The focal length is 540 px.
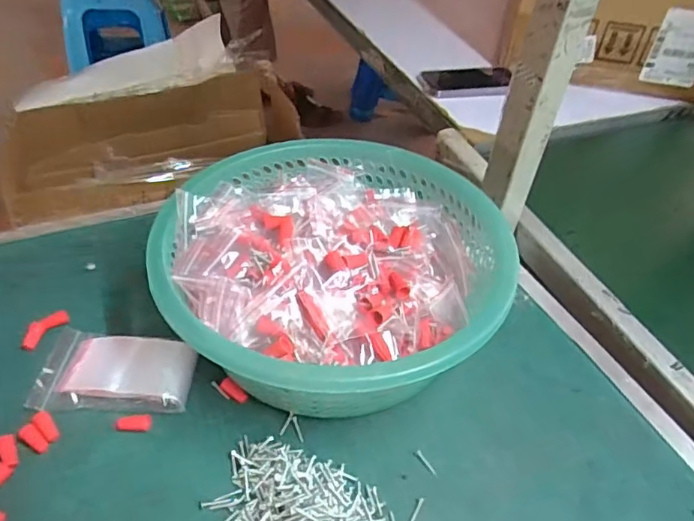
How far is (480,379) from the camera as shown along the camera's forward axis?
449mm

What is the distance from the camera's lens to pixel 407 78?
0.861m

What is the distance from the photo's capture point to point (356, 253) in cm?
41.3

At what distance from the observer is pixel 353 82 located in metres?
2.239

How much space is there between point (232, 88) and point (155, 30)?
655mm

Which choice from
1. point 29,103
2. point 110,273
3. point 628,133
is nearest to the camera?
point 110,273

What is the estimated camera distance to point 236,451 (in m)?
0.386

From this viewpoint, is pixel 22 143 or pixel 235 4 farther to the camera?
pixel 235 4

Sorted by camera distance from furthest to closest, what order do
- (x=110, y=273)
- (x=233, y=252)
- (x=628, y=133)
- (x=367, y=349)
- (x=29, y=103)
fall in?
(x=29, y=103)
(x=628, y=133)
(x=110, y=273)
(x=233, y=252)
(x=367, y=349)

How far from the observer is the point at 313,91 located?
2376 millimetres

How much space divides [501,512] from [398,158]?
31.0 centimetres

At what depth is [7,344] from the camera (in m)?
0.440

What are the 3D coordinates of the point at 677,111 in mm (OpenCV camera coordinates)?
(514, -231, 851)

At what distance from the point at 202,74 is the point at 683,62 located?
1.088 m

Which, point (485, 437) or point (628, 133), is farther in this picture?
point (628, 133)

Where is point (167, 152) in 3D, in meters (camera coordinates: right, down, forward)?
(-0.501, -0.300, 1.509)

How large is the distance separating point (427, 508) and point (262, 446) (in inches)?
4.78

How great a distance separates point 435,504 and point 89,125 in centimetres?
131.8

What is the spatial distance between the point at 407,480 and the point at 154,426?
0.625 ft

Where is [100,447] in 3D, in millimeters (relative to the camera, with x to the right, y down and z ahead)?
(-178, 135, 385)

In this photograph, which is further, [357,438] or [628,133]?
[628,133]

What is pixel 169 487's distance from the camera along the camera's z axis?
1.206ft

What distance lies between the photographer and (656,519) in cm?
37.6
